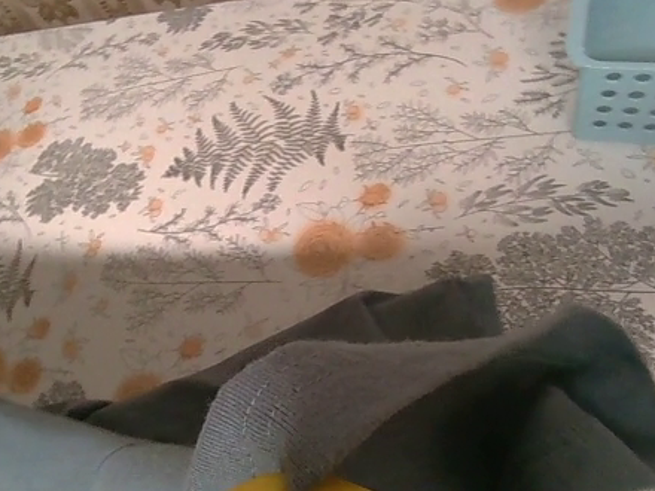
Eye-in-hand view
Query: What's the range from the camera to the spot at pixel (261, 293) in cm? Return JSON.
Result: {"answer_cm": 42.0}
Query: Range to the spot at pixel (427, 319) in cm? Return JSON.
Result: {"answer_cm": 36.6}
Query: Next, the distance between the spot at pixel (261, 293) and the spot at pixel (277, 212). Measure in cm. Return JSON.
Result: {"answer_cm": 6.8}
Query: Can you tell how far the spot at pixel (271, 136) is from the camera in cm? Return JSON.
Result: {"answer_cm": 48.5}
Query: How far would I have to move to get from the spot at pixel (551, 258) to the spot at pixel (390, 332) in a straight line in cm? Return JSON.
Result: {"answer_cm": 11.7}
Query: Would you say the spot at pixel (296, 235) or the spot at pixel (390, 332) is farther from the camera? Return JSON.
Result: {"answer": "spot at pixel (296, 235)"}
